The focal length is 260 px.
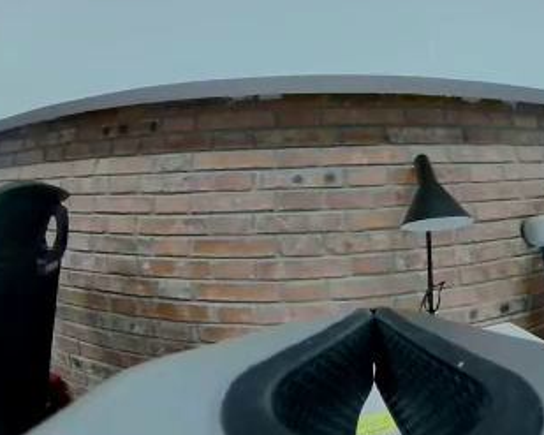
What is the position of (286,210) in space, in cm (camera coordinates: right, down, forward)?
(3.6, -1.8, 71.7)

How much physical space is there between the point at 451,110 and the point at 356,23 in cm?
37.9

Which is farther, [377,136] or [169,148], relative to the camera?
[169,148]

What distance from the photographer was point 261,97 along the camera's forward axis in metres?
0.740

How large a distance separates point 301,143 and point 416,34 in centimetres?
42.8

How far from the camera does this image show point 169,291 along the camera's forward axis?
789mm

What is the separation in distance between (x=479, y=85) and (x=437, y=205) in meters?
0.402

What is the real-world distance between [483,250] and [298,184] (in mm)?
563

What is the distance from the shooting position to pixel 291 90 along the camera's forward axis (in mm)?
655

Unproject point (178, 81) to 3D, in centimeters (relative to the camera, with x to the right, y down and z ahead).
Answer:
(-25.0, -32.4, 64.0)

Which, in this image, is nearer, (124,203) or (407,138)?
(407,138)

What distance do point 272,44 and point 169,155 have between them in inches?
16.81

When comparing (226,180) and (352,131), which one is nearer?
(352,131)

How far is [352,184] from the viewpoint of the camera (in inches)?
26.71

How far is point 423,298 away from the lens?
0.631m

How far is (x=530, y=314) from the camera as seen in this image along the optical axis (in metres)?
0.546

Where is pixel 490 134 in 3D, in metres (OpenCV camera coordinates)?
(0.636, -0.243, 0.582)

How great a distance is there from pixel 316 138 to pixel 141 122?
552 millimetres

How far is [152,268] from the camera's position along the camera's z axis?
2.634 ft

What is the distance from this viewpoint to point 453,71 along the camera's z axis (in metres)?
0.485

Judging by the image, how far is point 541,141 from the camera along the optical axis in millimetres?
535
